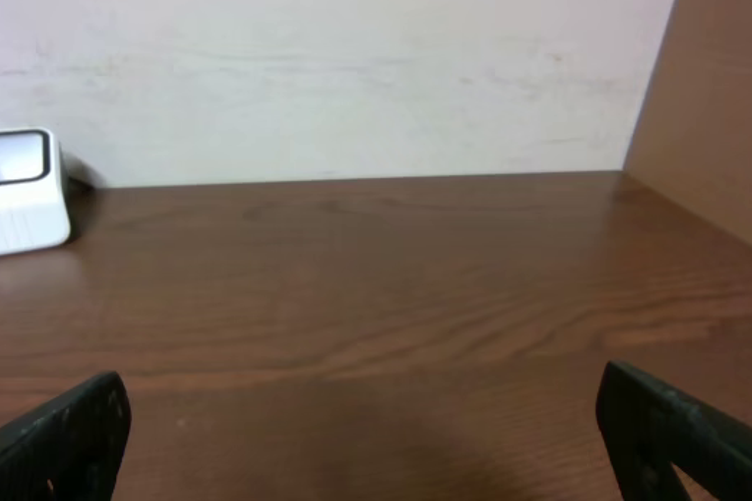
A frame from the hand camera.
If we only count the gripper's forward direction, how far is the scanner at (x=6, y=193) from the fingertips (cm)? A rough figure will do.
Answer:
about 31 cm
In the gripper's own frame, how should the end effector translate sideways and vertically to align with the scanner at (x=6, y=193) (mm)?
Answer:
left 309 mm, down 60 mm
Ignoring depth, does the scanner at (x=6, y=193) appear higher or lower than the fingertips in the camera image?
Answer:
higher
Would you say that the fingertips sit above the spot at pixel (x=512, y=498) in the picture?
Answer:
yes
